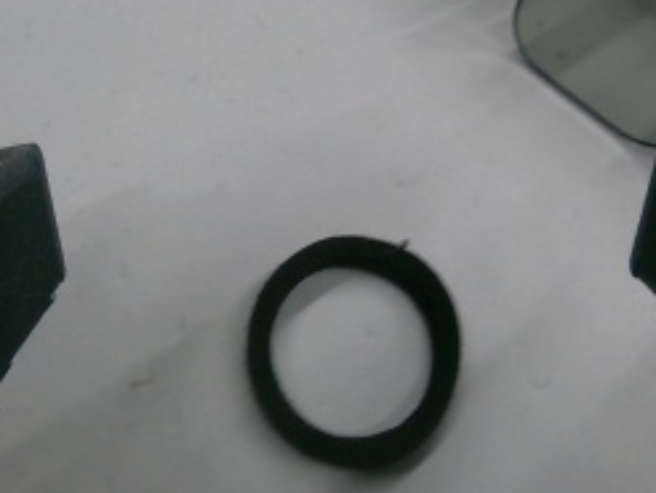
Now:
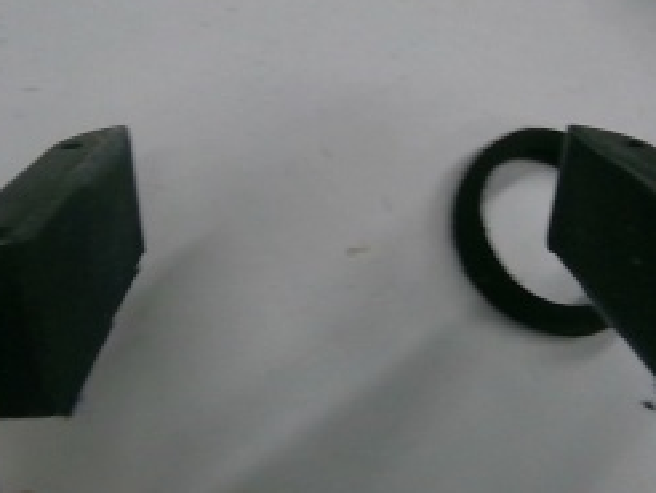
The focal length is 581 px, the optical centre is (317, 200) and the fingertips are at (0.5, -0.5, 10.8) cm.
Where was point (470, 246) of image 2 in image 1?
[259, 375]
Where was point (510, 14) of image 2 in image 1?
[344, 108]
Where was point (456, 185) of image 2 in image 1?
[254, 304]
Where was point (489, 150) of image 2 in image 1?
[294, 263]
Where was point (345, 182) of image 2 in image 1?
[138, 307]
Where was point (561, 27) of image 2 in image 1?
[397, 118]
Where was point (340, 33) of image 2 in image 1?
[158, 142]
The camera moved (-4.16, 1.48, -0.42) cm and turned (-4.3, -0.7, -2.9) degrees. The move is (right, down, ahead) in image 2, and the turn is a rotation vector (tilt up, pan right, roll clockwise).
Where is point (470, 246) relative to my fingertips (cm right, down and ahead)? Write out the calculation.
Match in image 1: (259, 375)
Lens distortion: small
Without the rotation = (259, 375) rotated by (4.3, 0.7, 2.9) degrees = (260, 325)
Shift in x = 260 − 470 = -210 px
Pixels from centre = 260 − 317 = -57 px
Depth = (focal length × move right − pixels from centre × move ahead) / shift = (581 × (-4.16) − (-57) × (-0.42)) / (-210) = (-2416.96 − 23.94) / (-210) = -2440.9 / (-210) = 11.6 cm
Right of the camera = (x − centre x) × depth / focal length = (470 − 317) × 11.6 / 581 = 3.1 cm
Down from the camera = (y − centre y) × depth / focal length = (246 − 200) × 11.6 / 581 = 0.9 cm
From the fingertips = (right, down, depth) − fingertips = (3.1, 0.9, 11.6) − (0.5, -0.5, 10.8) = (2.6, 1.4, 0.8) cm
Between the fingers? maybe
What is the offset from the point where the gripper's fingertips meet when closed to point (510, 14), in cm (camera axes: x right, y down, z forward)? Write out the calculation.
Match in image 1: (344, 108)
Lens distortion: small
Without the rotation = (344, 108) rotated by (4.3, 0.7, 2.9) degrees = (357, 64)
Shift in x = 357 − 510 = -153 px
Pixels from centre = 357 − 317 = 40 px
Depth = (focal length × move right − pixels from centre × move ahead) / shift = (581 × (-4.16) − 40 × (-0.42)) / (-153) = (-2416.96 − (-16.8)) / (-153) = -2400.16 / (-153) = 15.7 cm
Right of the camera = (x − centre x) × depth / focal length = (510 − 317) × 15.7 / 581 = 5.2 cm
Down from the camera = (y − centre y) × depth / focal length = (14 − 200) × 15.7 / 581 = -5.0 cm
From the fingertips = (right, down, depth) − fingertips = (5.2, -5.0, 15.7) − (0.5, -0.5, 10.8) = (4.7, -4.5, 4.9) cm
Between the fingers? no
